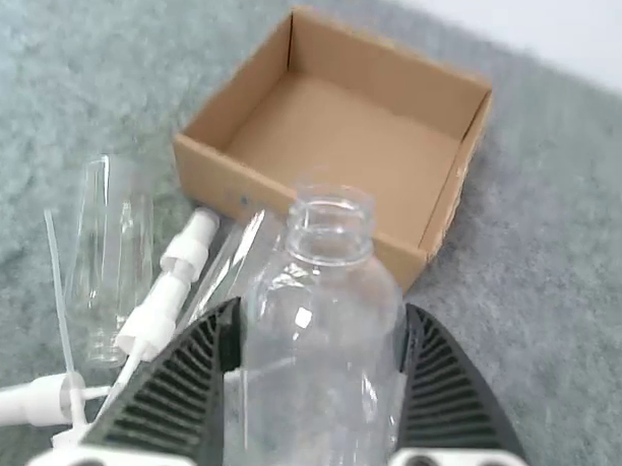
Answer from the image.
Input: Need depth of the cardboard box at pixel (233, 180) from the camera.
(A) 273 mm (B) 62 mm (C) 575 mm (D) 130 mm
Output: A
Input: What is the depth value of pixel (460, 462)?
(A) 75 mm (B) 146 mm
Output: A
Input: How far back from the lens is pixel (615, 414)?
(A) 171 mm (B) 256 mm
Output: B
Input: So how far away from us is pixel (435, 44) in this picture?
(A) 433 mm (B) 873 mm (C) 1239 mm (D) 614 mm
Output: A
Input: Give the 3D distance separating pixel (545, 281) and the cardboard box at pixel (233, 180).
(A) 213 mm (B) 106 mm
Output: A
Input: From where this photo was taken, how far away is pixel (170, 151)?
(A) 823 mm (B) 523 mm (C) 212 mm (D) 333 mm
Output: D
